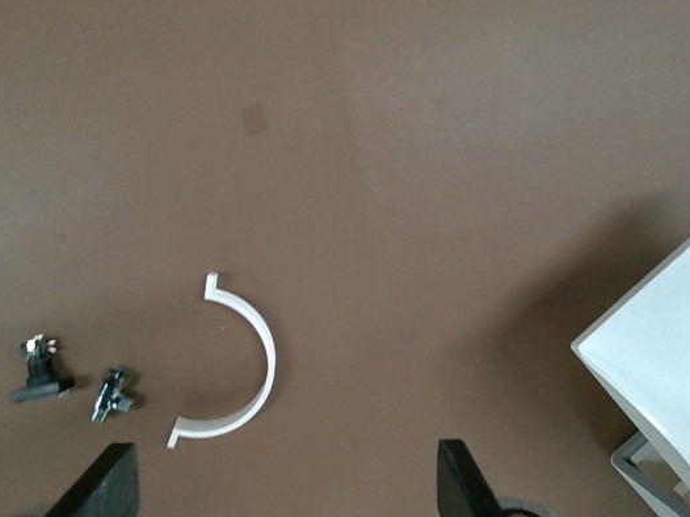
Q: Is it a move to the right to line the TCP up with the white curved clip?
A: no
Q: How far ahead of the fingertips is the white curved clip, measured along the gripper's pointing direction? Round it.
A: roughly 15 inches
